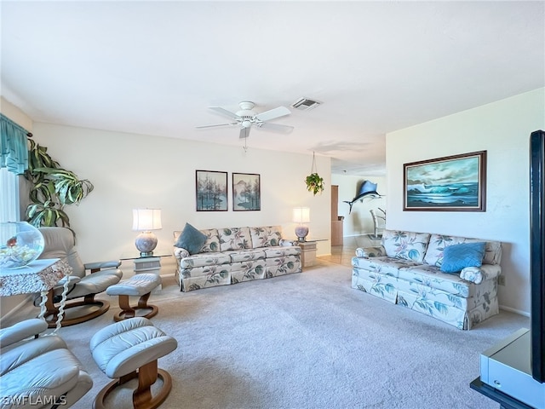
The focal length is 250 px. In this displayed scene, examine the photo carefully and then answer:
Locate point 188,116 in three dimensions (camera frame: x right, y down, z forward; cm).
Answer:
(-117, -123, 349)

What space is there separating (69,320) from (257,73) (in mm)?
3233

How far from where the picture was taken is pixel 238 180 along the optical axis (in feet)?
17.2

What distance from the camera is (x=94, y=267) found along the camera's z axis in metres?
3.20

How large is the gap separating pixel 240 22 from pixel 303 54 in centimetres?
60

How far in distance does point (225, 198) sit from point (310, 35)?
3668 millimetres

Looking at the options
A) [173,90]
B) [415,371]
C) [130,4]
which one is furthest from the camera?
[173,90]

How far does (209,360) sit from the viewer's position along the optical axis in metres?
2.10

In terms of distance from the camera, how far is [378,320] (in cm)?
278

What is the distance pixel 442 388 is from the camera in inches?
68.9

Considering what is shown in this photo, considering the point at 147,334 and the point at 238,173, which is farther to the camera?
the point at 238,173

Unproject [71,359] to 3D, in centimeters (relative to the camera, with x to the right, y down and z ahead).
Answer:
(-110, 85, 138)

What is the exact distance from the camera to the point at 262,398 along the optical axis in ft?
5.49

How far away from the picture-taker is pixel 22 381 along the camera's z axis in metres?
1.17

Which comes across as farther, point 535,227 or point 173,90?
point 173,90

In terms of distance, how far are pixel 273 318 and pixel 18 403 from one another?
2159 mm

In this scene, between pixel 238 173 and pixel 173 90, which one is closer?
pixel 173 90

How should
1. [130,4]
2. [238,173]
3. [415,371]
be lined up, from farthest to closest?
[238,173] → [415,371] → [130,4]

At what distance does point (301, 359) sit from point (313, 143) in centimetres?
389

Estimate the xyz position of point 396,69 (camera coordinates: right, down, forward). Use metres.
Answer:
(1.14, -1.24, 2.30)

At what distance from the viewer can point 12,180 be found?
10.2 feet

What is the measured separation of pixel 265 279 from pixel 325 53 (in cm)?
350

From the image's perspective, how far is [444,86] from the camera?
8.71 ft
